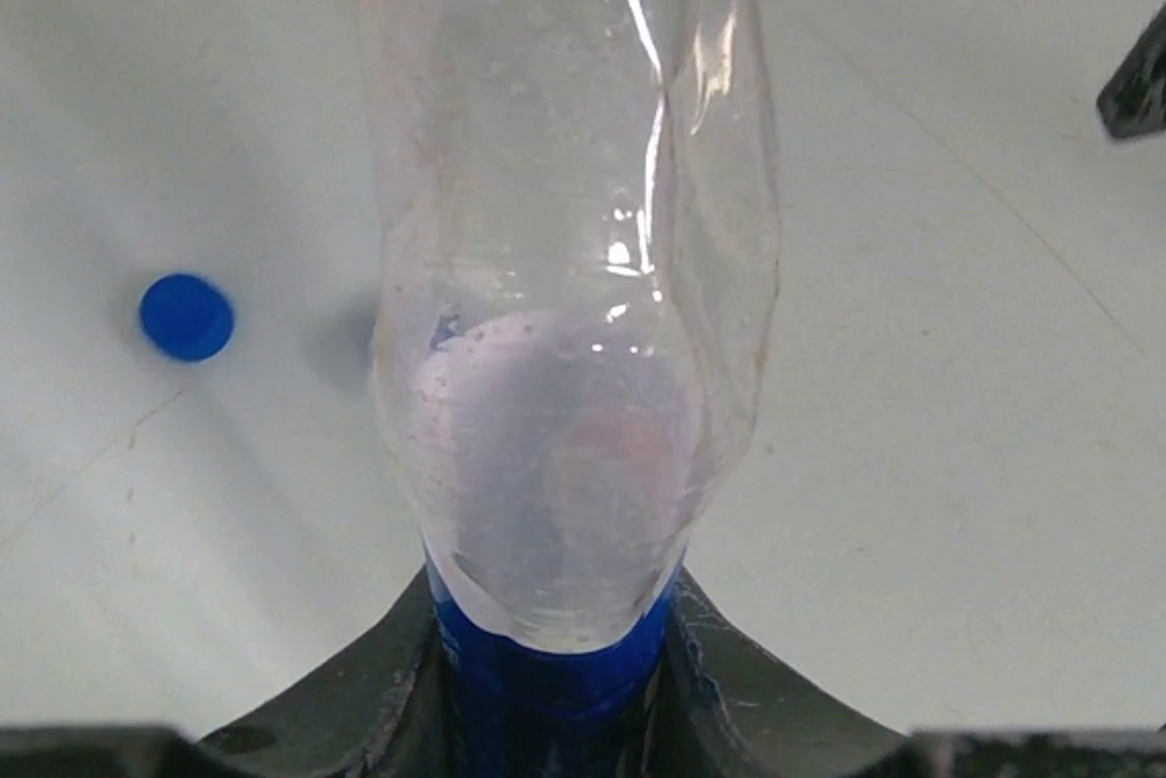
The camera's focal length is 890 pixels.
Relative to the blue label at <549, 710>, the small blue bottle cap at <186, 308> is on the left in the image.
Looking at the image, the blue label at <549, 710> is positioned relative to the small blue bottle cap at <186, 308> in this vertical direction: down.
Pushing the small blue bottle cap at <186, 308> to the blue label at <549, 710> moves it, in depth from the camera, closer
